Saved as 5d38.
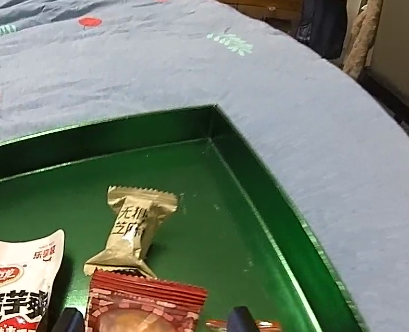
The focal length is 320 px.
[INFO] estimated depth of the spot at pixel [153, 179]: 0.223 m.
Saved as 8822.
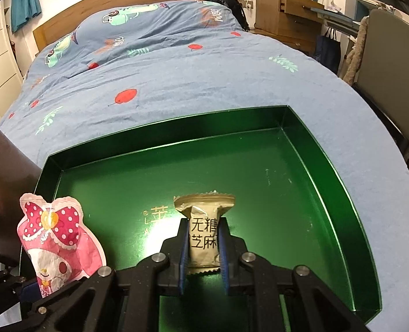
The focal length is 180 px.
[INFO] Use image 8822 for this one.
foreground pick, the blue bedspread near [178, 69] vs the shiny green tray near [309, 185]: The shiny green tray.
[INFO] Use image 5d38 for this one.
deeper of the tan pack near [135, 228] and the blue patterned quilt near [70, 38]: The blue patterned quilt.
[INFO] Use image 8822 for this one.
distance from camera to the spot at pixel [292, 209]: 0.136 m.
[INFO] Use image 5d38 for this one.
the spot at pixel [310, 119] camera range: 0.309 m.
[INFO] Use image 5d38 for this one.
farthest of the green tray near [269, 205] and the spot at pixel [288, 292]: The green tray near [269, 205].
